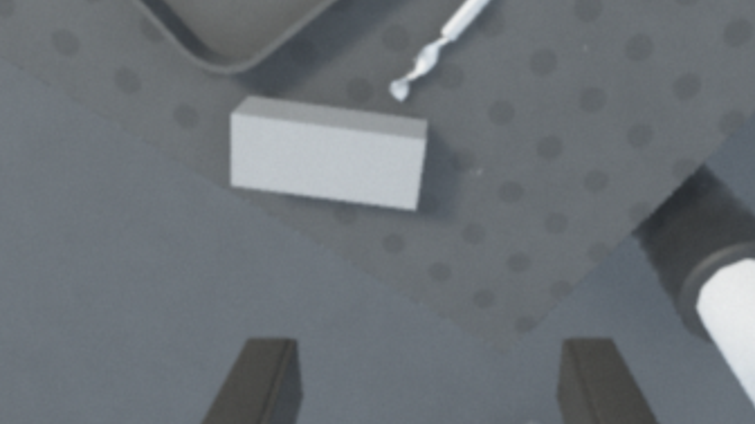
Prompt: From the wrist camera's point of view, how high or low is the drill bit relative to the gripper's aim? Answer in a sentence.
Response: Measured in the wrist cam image, the drill bit's vertical distance from the end effector's aim line is 0.030 m up.

Prompt: Which way is the spot at (228,90) from the fingertips, left or right, and how far? Answer in a sentence.
Response: The side-to-side move that centers the gripper on the spot at (228,90) is 0.127 m left.

Prompt: How far apart are the fingertips and the block? Answer in a sentence.
Response: Distance from the claw tips to the block is estimated at 0.230 m.

